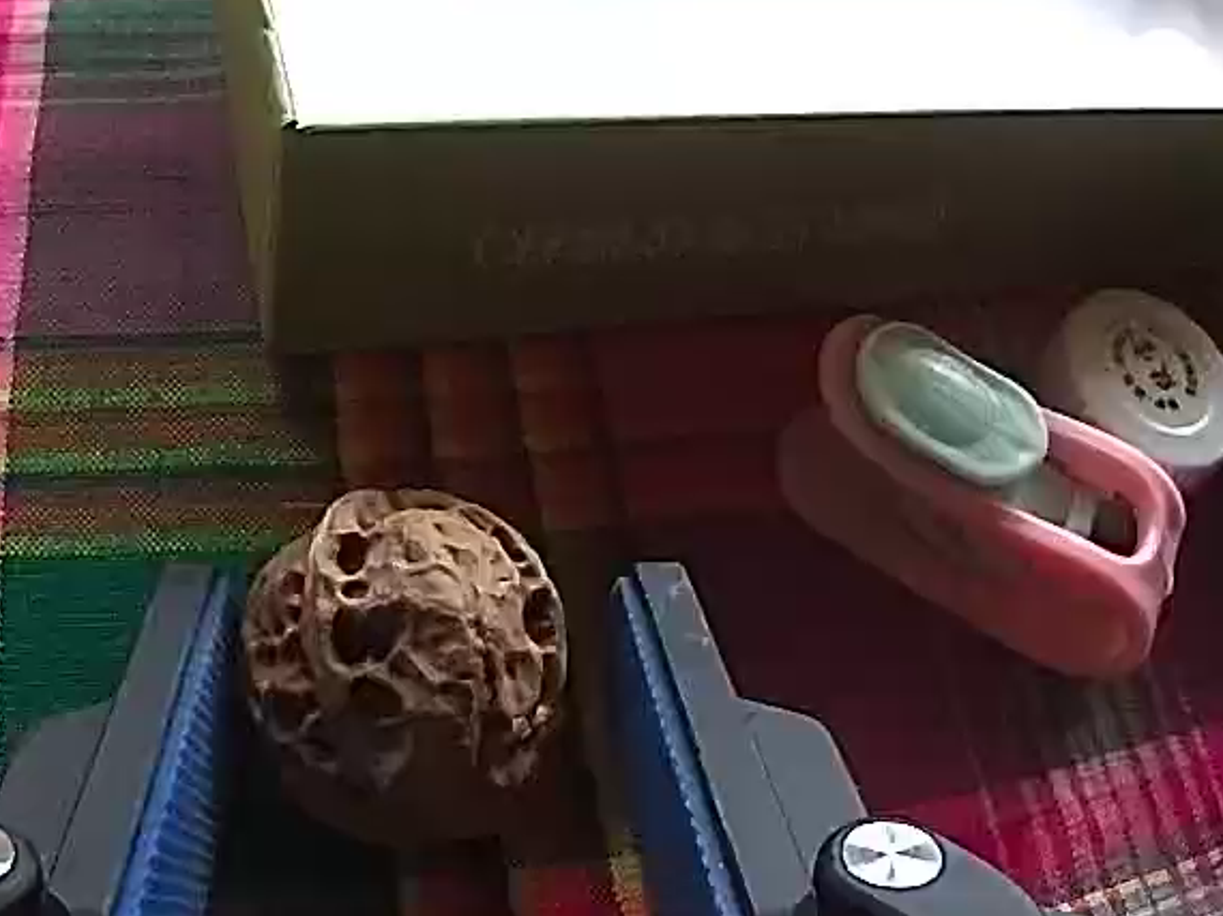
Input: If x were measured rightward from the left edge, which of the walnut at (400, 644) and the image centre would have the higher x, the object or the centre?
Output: The centre
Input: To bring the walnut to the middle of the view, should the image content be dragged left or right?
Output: Right
